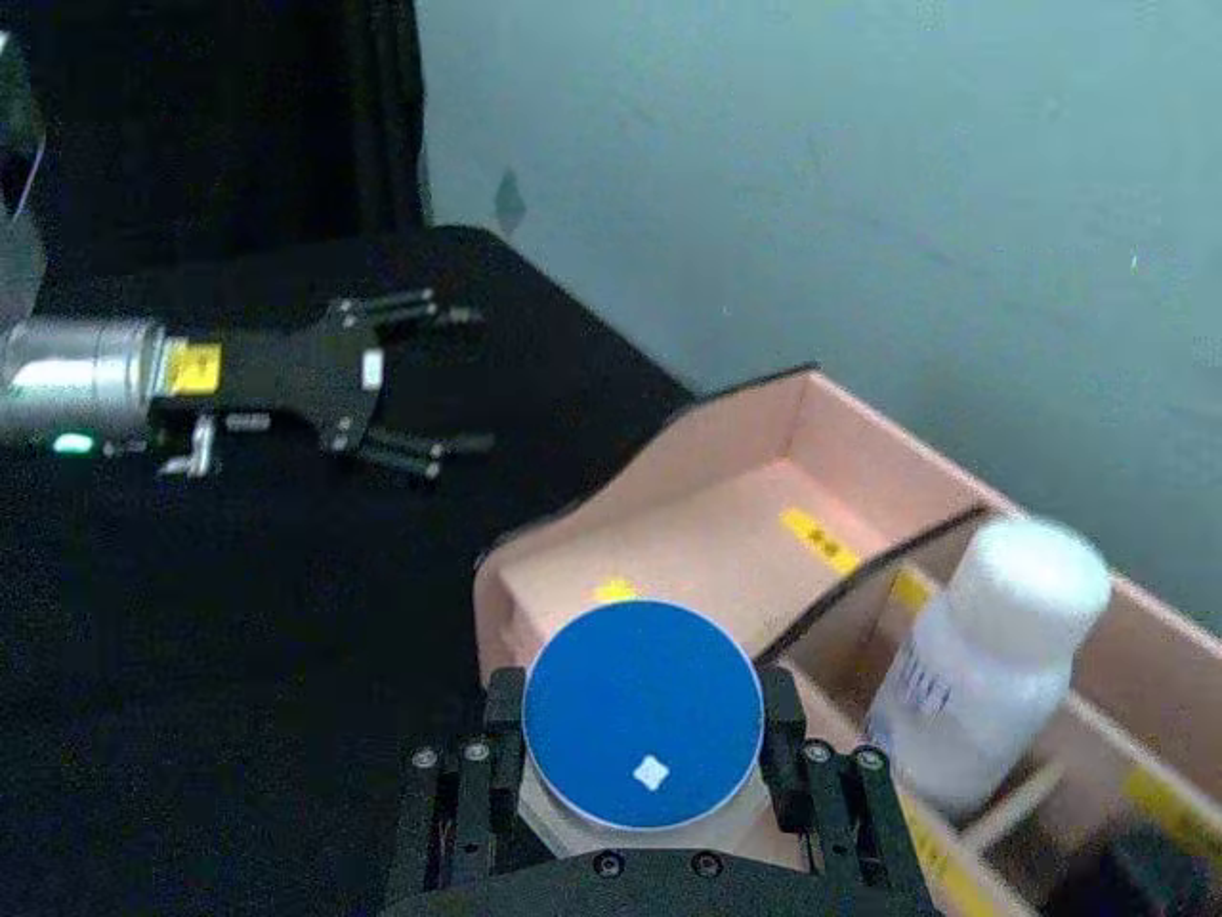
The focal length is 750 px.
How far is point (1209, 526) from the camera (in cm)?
32.8
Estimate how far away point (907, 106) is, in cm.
38.7
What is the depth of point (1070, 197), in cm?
33.5
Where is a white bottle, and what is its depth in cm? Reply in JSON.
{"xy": [984, 660], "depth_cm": 20.7}
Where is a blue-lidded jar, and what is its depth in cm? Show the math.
Location: (644, 713)
Opposite edges: (524, 715), (762, 715)
Span in pixels = 762 - 524 = 238 px
Real span ≈ 4.7 cm
Depth = focal length × real span / span in pixels = 750 × 4.7 / 238 = 14.8 cm
